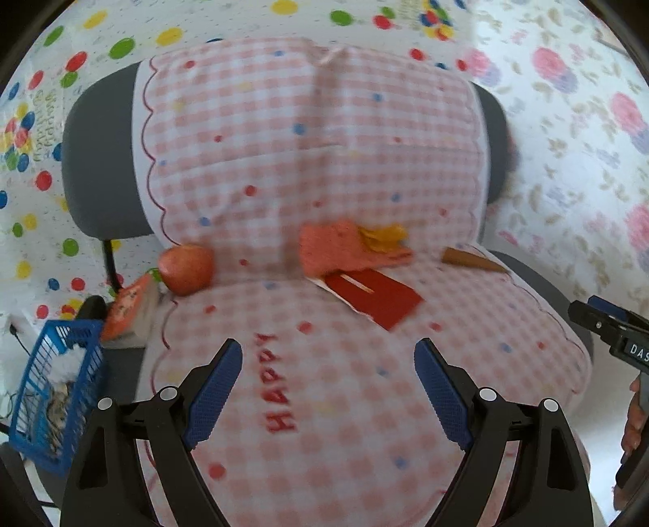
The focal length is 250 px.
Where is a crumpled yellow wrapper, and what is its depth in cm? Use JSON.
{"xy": [383, 237], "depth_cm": 37.4}
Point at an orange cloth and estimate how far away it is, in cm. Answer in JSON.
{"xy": [341, 249], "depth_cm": 34.5}
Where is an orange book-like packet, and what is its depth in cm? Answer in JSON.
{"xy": [130, 308], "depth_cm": 23.6}
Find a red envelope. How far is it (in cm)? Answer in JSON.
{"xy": [375, 298], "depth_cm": 29.9}
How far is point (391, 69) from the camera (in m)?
0.279
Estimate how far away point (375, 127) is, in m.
0.303
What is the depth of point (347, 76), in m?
0.264
